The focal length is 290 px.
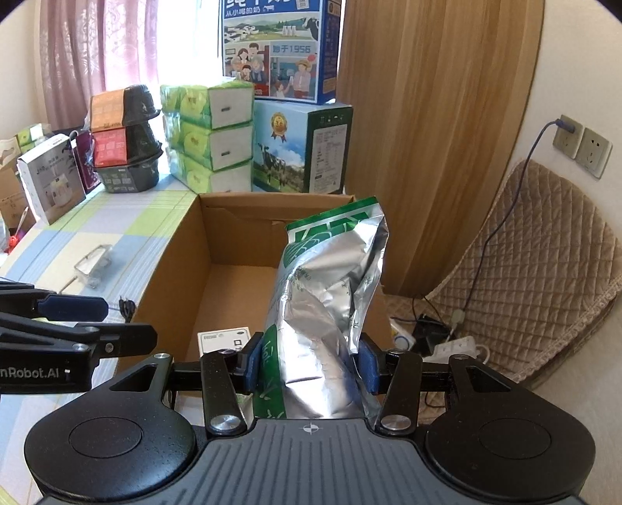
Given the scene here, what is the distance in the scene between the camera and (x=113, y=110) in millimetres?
460

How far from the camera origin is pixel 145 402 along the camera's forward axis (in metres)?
0.058

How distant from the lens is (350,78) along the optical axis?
0.528 meters

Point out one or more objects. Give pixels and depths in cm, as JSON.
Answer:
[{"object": "foil pouch", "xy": [330, 295], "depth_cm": 13.4}]

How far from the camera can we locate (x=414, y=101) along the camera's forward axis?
1.821 ft

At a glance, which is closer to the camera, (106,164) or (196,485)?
(196,485)

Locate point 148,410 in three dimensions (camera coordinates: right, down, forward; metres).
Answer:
(-0.038, 0.033, 0.055)

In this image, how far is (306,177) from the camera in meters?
0.522

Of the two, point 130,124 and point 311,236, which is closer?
point 311,236

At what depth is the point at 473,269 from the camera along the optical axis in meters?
0.689

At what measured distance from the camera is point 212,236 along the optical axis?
0.402 meters

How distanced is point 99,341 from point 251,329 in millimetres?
262

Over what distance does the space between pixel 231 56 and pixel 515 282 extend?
0.770 metres

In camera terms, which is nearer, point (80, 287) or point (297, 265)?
point (297, 265)

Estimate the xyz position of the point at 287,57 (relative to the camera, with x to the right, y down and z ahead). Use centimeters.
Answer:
(-4.0, -38.5, 42.9)

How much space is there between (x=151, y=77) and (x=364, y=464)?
5.620 feet

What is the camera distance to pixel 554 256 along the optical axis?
1.383ft

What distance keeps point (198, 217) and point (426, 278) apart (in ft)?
2.530
